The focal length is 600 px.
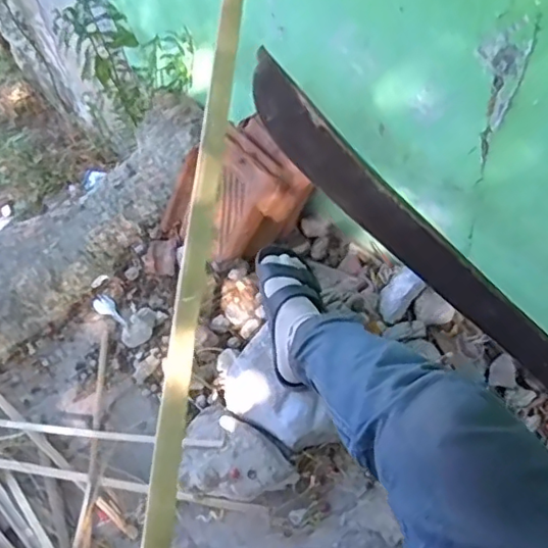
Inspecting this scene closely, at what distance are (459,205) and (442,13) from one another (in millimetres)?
274

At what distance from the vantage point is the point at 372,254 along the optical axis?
1180 millimetres

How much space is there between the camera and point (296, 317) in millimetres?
902

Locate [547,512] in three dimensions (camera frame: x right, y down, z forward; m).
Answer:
(0.233, 0.204, 0.485)

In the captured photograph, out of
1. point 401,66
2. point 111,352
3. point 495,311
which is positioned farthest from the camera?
point 111,352

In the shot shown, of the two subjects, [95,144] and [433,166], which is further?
[95,144]

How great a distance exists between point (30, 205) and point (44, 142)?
334 mm

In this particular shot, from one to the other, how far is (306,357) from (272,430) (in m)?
0.181

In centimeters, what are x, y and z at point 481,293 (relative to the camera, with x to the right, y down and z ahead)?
(12.4, 1.2, 35.0)

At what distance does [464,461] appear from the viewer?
1.686 feet

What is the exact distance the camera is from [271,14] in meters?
1.016

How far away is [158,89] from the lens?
147.0 centimetres

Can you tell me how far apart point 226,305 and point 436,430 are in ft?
2.257

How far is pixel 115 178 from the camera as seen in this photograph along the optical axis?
135.6 centimetres

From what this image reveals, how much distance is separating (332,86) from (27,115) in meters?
1.735

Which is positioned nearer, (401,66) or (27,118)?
(401,66)

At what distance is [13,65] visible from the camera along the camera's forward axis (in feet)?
8.188

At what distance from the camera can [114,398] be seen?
109.3 centimetres

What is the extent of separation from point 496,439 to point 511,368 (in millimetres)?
477

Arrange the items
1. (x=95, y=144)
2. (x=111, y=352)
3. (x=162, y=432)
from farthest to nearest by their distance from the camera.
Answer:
(x=95, y=144)
(x=111, y=352)
(x=162, y=432)

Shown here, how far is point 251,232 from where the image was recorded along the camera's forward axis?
1198 mm

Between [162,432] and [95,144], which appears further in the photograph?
[95,144]

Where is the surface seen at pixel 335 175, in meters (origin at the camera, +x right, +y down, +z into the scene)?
(0.034, -0.053, 0.329)
